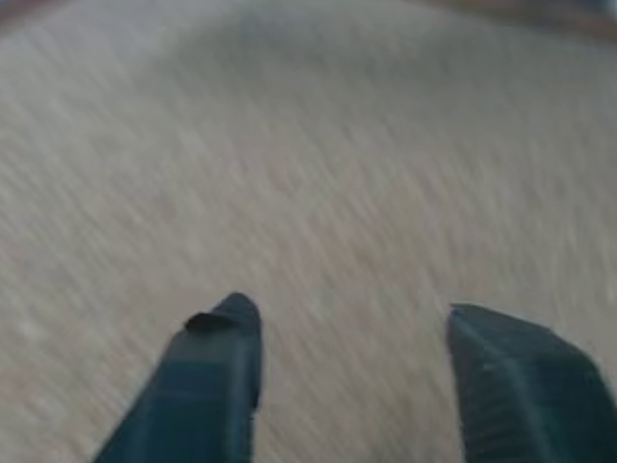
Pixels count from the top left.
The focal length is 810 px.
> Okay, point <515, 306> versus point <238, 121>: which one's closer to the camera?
That would be point <515, 306>.
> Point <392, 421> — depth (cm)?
Point <392, 421> sits about 13.8 centimetres away.
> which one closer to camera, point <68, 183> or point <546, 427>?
Point <546, 427> is in front.
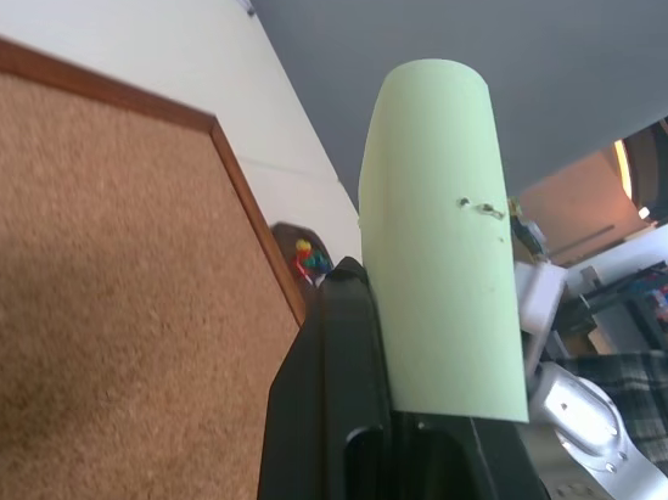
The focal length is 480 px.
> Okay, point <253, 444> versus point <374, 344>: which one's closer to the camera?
That would be point <374, 344>.
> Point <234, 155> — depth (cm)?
Point <234, 155> sits about 33.0 centimetres away.
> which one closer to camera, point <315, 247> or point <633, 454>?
Point <633, 454> is in front.
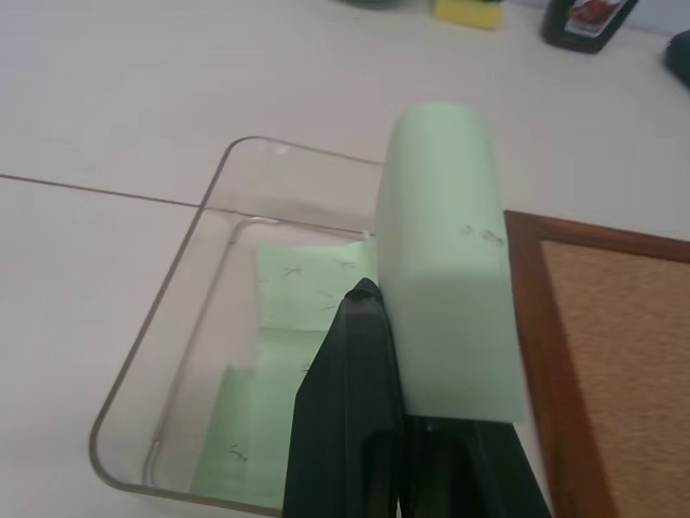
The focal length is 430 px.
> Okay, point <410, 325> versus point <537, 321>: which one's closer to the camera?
That would be point <410, 325>.
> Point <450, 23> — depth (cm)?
Point <450, 23> sits about 46.0 centimetres away.
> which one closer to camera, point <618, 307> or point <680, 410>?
Point <680, 410> is in front.
